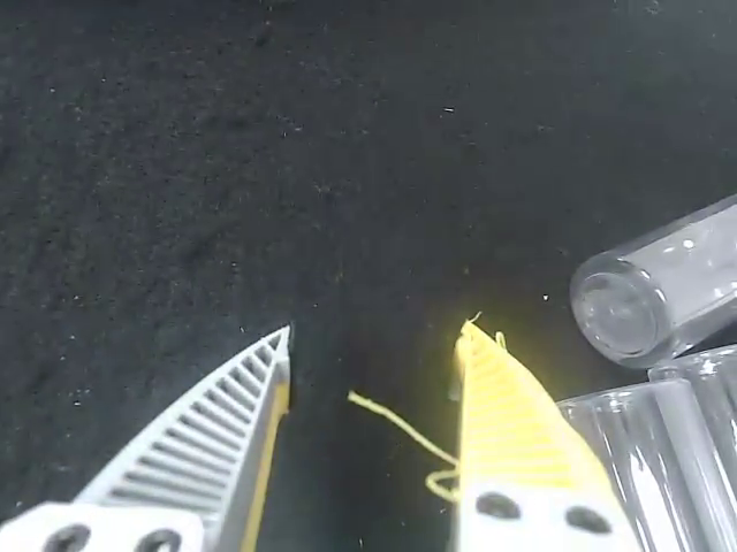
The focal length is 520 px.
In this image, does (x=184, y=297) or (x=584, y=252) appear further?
(x=584, y=252)

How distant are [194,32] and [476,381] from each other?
19.1 centimetres

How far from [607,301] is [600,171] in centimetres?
7.8

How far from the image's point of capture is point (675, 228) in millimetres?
200

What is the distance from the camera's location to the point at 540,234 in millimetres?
215

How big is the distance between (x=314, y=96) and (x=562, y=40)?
0.138 meters

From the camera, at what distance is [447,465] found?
170 mm

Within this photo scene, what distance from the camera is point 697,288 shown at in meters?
0.177

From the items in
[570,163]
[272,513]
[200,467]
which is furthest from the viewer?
[570,163]

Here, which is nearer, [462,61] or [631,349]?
[631,349]

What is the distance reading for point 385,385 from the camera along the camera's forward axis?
177 mm

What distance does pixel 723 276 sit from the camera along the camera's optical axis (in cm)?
18.2

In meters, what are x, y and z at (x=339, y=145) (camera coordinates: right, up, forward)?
(-0.007, 0.051, 0.215)

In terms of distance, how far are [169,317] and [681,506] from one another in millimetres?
163

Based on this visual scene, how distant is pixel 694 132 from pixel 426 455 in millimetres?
210

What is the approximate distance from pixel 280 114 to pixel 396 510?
0.506 feet

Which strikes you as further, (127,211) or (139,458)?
(127,211)

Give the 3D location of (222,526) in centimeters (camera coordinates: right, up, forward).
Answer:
(-2.0, -3.9, 8.0)

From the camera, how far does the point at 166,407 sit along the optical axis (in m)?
0.160

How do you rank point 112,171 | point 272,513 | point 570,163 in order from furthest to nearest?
point 570,163 → point 112,171 → point 272,513

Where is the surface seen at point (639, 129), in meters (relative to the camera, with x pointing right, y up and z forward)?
(0.136, 0.067, 0.251)

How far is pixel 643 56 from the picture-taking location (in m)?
0.274

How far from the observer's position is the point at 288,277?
186mm
